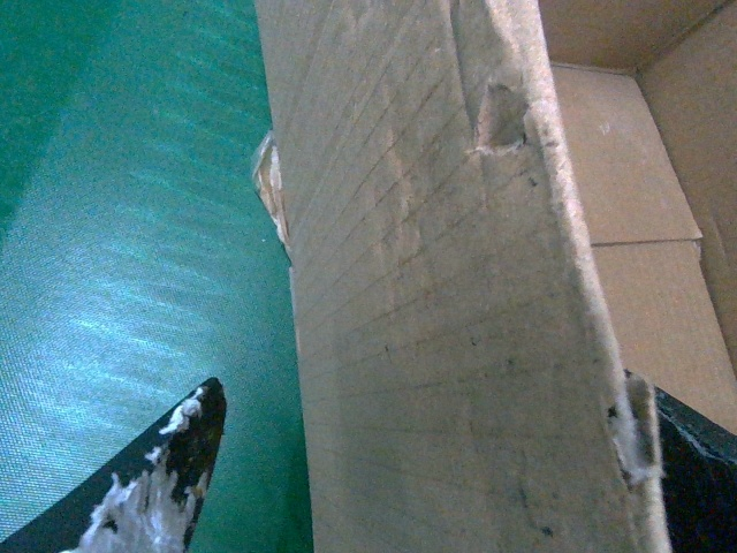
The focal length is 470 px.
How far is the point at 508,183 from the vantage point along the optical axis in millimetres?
61

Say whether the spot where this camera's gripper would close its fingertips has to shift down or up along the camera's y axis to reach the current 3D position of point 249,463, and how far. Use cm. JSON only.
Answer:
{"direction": "down", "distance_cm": 5.2}

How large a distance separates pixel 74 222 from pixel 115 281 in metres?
0.034

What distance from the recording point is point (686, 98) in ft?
1.099

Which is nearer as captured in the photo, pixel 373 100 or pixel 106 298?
pixel 373 100

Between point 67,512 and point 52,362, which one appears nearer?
point 67,512

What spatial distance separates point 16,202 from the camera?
205 mm

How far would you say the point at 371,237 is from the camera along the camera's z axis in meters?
0.104

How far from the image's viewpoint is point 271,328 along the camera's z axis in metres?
0.219

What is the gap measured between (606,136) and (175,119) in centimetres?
29.1

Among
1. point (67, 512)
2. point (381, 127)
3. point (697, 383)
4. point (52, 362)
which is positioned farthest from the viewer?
point (697, 383)

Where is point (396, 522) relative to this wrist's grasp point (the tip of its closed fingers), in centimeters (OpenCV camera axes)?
(-0.5, 3.1, 0.6)

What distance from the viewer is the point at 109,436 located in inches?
7.22

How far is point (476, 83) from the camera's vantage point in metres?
0.065

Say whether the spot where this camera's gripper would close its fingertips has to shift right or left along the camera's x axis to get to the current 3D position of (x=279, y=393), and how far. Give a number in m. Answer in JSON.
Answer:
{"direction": "left", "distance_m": 0.054}

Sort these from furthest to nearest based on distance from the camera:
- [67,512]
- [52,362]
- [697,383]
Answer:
[697,383] → [52,362] → [67,512]

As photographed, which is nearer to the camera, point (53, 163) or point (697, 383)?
point (53, 163)

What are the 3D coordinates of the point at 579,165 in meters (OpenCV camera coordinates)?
(0.139, -0.085, 0.323)

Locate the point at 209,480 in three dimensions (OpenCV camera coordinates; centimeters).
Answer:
(-3.3, 3.7, 9.0)

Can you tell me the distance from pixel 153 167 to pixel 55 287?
7.2cm

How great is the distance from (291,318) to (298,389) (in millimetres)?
34

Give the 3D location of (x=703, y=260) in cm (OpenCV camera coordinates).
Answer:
(23.0, -1.9, 32.9)

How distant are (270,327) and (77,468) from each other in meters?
0.091

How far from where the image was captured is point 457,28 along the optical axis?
6.7 centimetres

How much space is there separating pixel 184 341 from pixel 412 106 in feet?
0.544

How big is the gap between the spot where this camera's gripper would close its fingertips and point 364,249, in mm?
35

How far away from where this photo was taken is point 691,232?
0.332 m
